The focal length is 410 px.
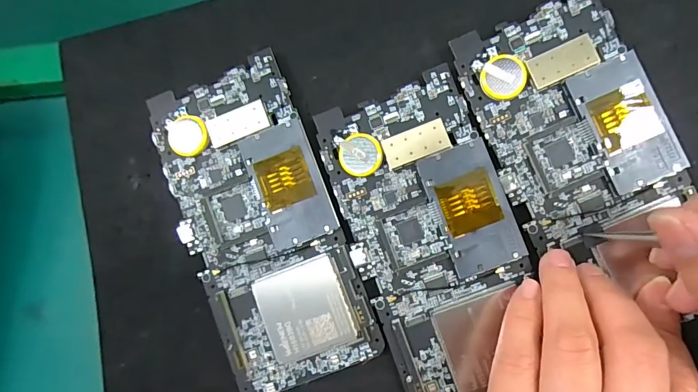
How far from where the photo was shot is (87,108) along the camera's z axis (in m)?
0.231

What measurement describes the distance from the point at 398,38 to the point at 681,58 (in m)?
0.130

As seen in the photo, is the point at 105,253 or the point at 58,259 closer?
the point at 105,253

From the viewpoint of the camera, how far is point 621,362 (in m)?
0.126

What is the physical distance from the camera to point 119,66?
228 millimetres

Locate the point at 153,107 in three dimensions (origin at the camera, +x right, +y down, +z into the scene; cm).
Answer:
(-9.6, -4.3, 21.5)

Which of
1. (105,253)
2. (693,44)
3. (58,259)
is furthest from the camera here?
(58,259)

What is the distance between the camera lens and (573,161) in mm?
177

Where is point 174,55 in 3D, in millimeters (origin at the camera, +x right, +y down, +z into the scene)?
(-91, -74, 229)

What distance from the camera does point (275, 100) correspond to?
0.672 feet

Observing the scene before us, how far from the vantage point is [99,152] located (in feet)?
0.740

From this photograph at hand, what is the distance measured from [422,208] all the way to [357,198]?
31mm

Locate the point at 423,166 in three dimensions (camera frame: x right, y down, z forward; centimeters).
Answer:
(3.5, -1.4, 18.6)

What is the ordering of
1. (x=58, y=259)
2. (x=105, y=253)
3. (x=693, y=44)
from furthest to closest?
(x=58, y=259) > (x=105, y=253) > (x=693, y=44)

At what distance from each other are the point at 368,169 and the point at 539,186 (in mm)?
78

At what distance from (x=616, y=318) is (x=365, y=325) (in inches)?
4.05

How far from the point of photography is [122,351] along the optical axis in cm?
21.7

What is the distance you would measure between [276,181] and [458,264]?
93 millimetres

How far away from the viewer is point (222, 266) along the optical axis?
204 millimetres

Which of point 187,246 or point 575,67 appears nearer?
point 575,67

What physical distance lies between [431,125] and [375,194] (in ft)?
0.135

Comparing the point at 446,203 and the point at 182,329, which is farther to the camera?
the point at 182,329

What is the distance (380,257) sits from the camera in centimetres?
18.9
